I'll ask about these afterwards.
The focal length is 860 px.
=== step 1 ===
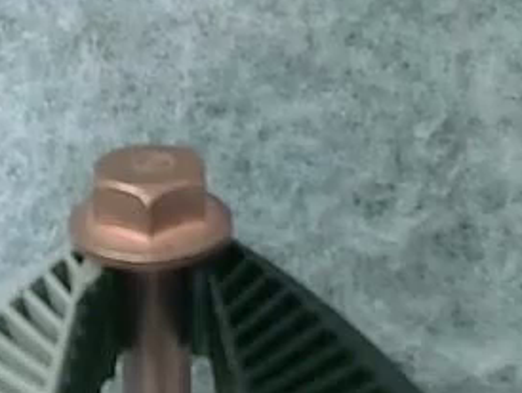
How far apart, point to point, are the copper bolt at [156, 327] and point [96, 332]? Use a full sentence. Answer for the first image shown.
Between the copper bolt at [156, 327] and point [96, 332], the distance is 1.0 centimeters.
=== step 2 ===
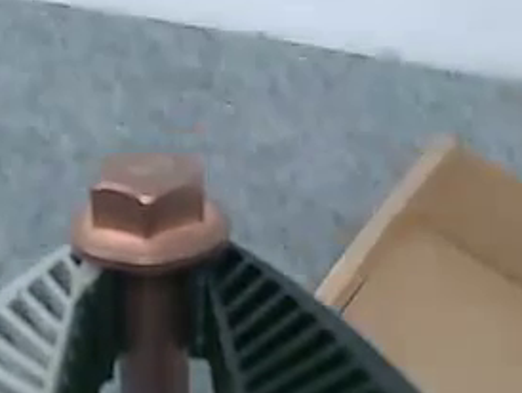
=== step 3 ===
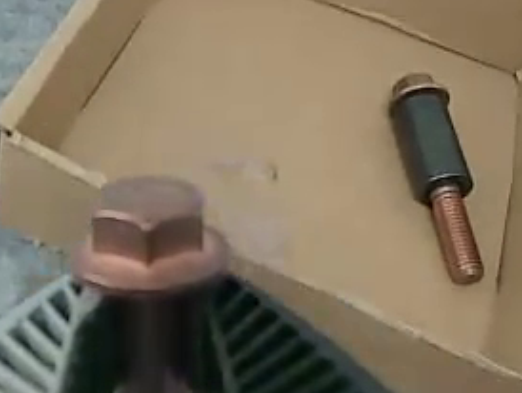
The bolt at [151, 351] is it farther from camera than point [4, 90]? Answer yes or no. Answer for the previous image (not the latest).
no
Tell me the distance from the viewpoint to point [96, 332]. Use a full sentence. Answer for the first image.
The range from the camera to point [96, 332] is 11.0 centimeters.
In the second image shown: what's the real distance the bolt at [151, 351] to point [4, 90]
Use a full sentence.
The bolt at [151, 351] and point [4, 90] sit about 25.5 centimeters from each other.
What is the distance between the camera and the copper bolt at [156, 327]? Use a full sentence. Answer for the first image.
The copper bolt at [156, 327] has a depth from the camera of 11.8 centimeters.
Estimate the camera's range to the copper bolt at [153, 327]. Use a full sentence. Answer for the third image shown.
The copper bolt at [153, 327] lies at roughly 11.4 centimeters from the camera.
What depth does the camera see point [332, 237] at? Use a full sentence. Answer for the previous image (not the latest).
The estimated depth of point [332, 237] from the camera is 34.1 centimeters.
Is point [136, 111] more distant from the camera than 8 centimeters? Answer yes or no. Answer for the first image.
yes
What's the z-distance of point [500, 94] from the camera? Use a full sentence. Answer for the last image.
The camera sees point [500, 94] at a depth of 32.8 centimeters.
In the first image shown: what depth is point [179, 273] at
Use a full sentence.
The z-distance from the camera to point [179, 273] is 11.6 centimeters.
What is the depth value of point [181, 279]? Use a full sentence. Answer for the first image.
The distance from the camera to point [181, 279] is 11.6 centimeters.
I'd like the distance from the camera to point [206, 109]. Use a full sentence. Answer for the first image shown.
Measured from the camera, point [206, 109] is 15.2 centimeters away.
